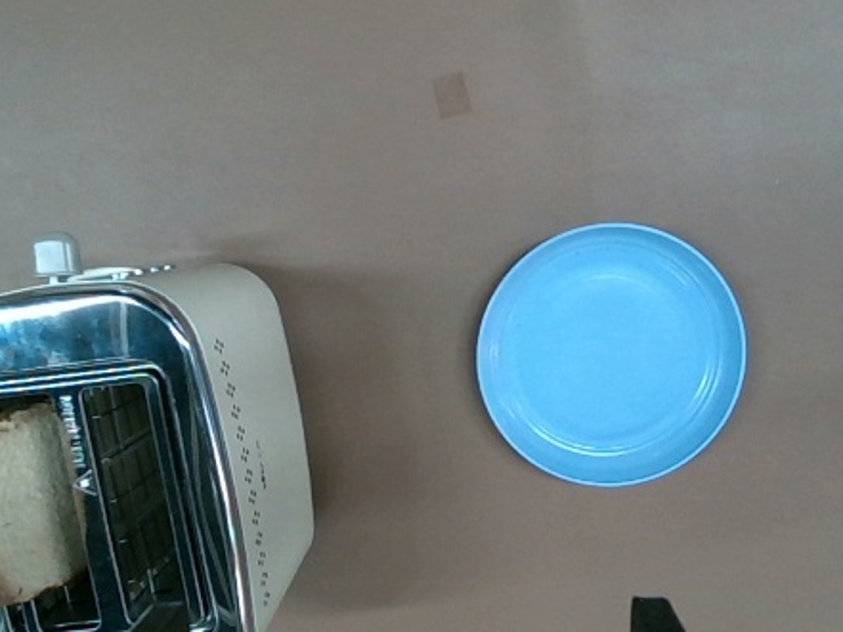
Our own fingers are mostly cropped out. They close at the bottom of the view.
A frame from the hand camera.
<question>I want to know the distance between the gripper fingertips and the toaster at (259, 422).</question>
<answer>Around 32.4cm.</answer>
